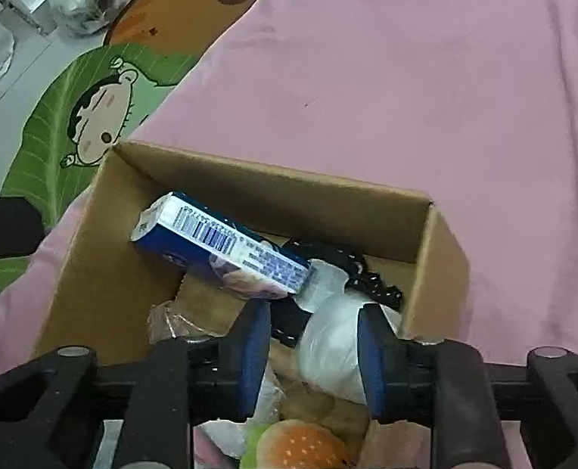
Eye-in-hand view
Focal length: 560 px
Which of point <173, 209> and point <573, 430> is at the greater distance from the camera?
Point <173, 209>
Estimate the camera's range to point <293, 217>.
About 0.256 metres
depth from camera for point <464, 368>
About 0.088 metres
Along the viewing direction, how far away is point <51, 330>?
About 0.237 metres
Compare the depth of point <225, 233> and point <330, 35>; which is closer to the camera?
Point <225, 233>
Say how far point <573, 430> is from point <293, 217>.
About 0.198 metres
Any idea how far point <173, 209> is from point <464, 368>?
About 0.161 metres
